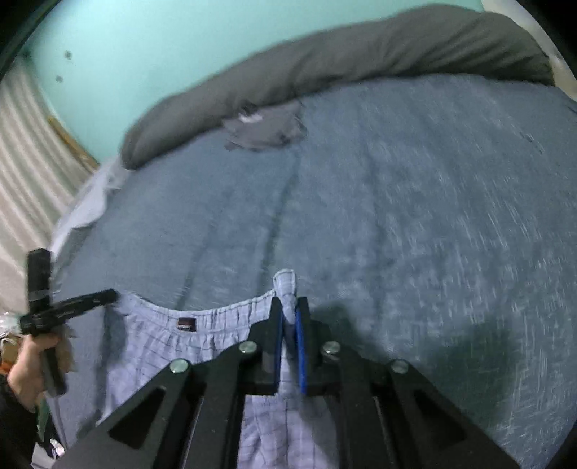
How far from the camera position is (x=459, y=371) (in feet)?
0.328

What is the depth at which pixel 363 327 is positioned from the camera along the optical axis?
15.2 centimetres

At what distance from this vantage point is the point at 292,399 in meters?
0.125

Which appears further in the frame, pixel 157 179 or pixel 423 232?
pixel 157 179

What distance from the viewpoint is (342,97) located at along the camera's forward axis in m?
0.427

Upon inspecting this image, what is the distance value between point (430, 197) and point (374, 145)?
0.420ft

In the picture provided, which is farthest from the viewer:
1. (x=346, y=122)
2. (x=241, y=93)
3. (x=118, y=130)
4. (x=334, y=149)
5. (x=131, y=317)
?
(x=118, y=130)

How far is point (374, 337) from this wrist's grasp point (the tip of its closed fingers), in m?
0.070

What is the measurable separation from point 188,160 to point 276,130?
11.91 inches

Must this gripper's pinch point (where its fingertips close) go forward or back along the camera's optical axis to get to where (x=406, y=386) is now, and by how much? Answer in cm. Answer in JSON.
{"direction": "back", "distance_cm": 7.4}

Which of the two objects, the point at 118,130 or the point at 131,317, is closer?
the point at 131,317

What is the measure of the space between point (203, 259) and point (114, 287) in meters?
0.263

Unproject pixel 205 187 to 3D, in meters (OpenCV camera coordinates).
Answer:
(-0.161, -0.117, 0.401)

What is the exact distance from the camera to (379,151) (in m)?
0.263

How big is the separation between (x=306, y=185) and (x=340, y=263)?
0.129m

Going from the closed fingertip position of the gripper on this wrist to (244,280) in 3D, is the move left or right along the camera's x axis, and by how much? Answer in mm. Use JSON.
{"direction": "left", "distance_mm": 46}

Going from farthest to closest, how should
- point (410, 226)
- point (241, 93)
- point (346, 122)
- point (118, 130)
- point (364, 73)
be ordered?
point (118, 130) → point (241, 93) → point (364, 73) → point (346, 122) → point (410, 226)

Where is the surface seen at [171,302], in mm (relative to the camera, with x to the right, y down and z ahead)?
(-151, 69, 251)

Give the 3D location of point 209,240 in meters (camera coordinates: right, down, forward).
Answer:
(-0.108, -0.010, 0.291)

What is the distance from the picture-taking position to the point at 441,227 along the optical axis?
0.167 metres

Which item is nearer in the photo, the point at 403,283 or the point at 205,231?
the point at 403,283

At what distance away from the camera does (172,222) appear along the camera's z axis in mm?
375

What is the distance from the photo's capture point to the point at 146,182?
672 mm

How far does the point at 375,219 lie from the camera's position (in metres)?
0.204

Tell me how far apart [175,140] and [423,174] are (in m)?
0.812

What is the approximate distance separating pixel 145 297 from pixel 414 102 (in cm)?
58.3

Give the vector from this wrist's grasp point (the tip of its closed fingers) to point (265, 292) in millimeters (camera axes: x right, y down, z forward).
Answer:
(-22, 5, 77)
